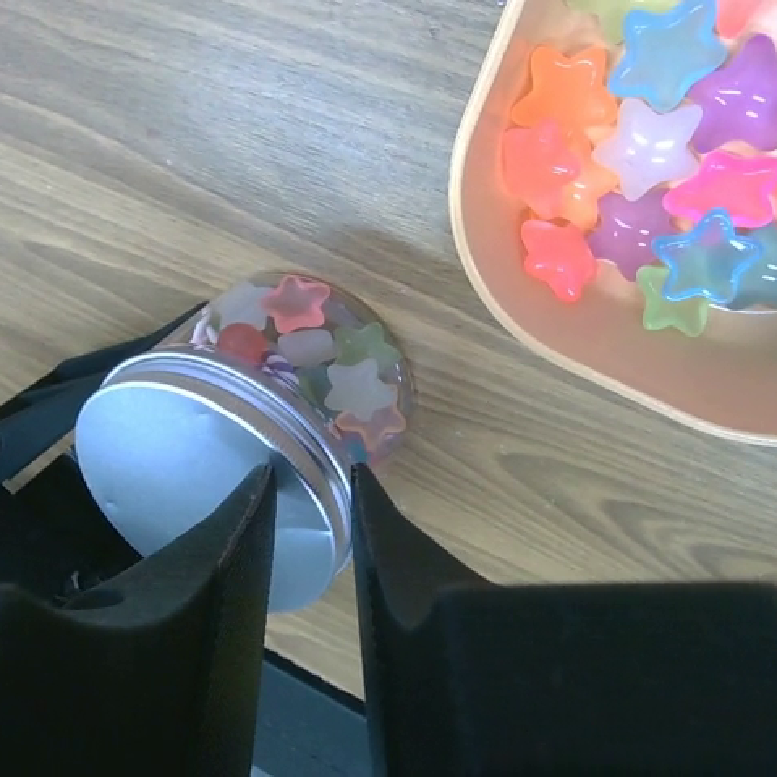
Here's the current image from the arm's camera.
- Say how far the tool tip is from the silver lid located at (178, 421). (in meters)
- About 0.034 meters from the silver lid located at (178, 421).
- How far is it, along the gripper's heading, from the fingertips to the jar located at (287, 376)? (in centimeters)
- The jar located at (287, 376) is 2.5 centimeters ahead.
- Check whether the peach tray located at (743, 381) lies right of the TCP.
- yes
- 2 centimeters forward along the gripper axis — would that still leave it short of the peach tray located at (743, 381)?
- no
